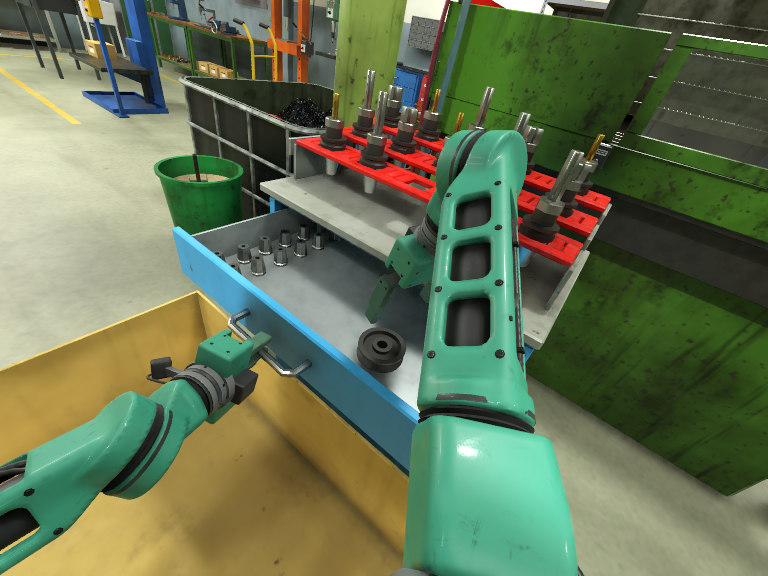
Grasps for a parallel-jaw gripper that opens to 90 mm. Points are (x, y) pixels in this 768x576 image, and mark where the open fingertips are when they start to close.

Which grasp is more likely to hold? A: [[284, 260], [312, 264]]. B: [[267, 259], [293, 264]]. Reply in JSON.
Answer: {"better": "B", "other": "finger_hits_object"}

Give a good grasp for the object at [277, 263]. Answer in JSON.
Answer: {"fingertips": [[266, 260], [295, 263]]}

